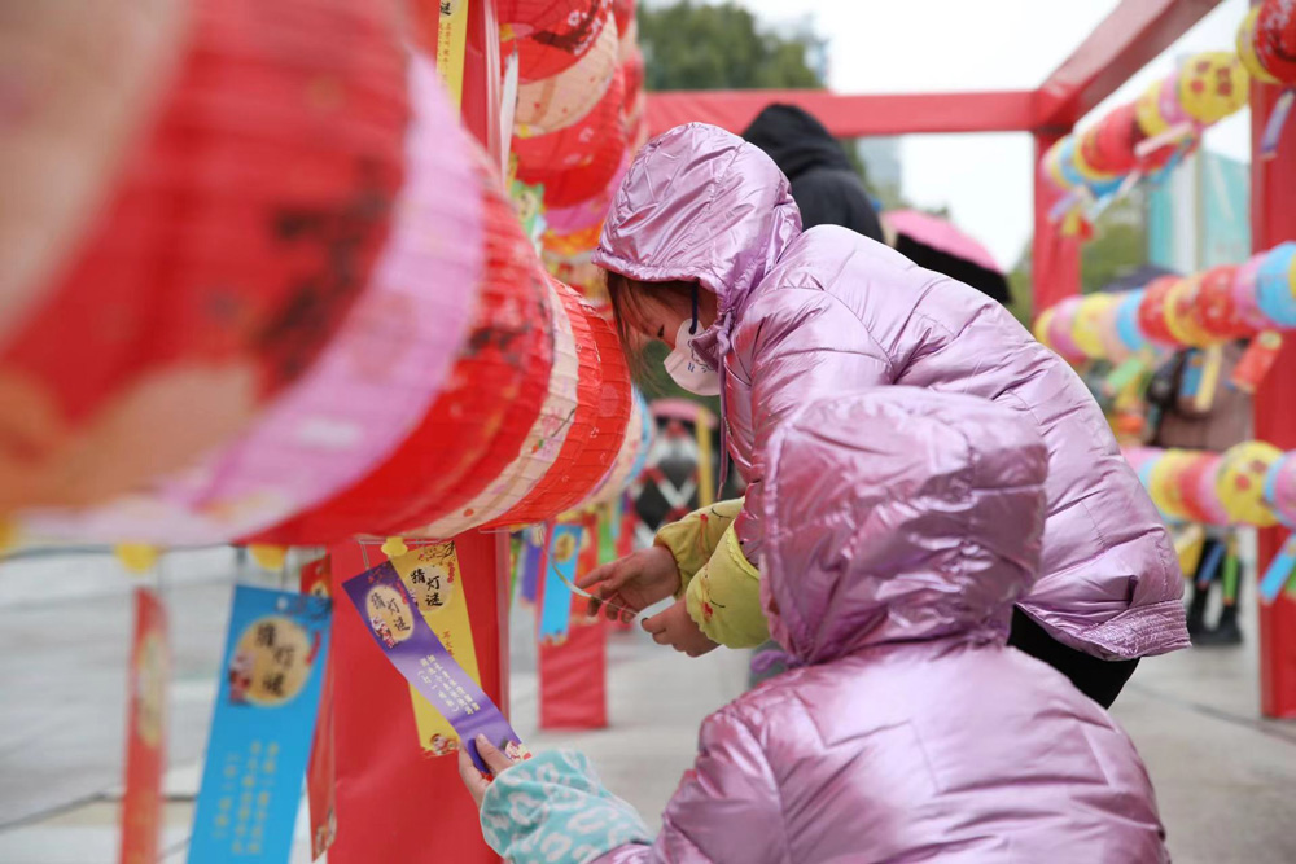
distance from camera to the red paper lantern located at [463, 404] (meters)? Answer in JSON.
=> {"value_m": 1.46}
What's the depth of the shiny purple puffer jacket located at [889, 341] in this frame (meters)? Answer in JSON.
=> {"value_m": 1.98}
